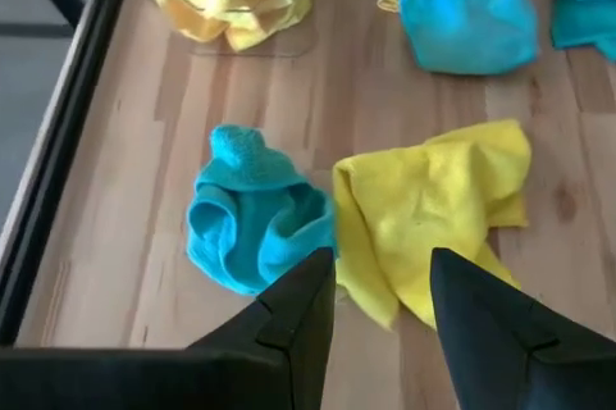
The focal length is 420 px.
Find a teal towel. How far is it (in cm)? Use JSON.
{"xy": [260, 214], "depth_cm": 31.9}
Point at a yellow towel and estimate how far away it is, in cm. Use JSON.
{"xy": [211, 0], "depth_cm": 36.8}
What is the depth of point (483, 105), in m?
0.422
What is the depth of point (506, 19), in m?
0.410
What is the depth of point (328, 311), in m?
0.090
